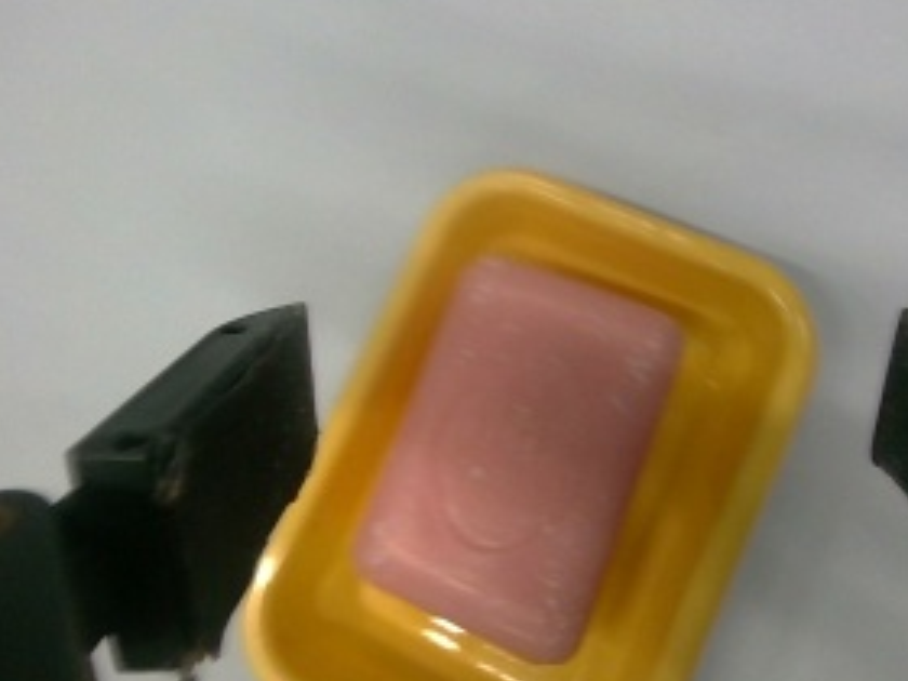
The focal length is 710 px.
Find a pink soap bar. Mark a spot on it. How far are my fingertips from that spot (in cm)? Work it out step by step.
Where the fingertips would meet: at (580, 355), depth ≈ 11.2 cm
Pink soap bar: at (546, 374), depth ≈ 15.0 cm
Ahead = object depth − fingertip depth = 15.0 − 11.2 = 3.8 cm
Right of the fingertips ≈ -0.4 cm
Down from the fingertips ≈ 0.6 cm
Total distance = √(ahead² + right² + down²) = √(3.8² + (-0.4)² + 0.6²) = 3.9 cm
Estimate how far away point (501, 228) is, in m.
0.174
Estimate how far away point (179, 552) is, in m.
0.065
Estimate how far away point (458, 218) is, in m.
0.168
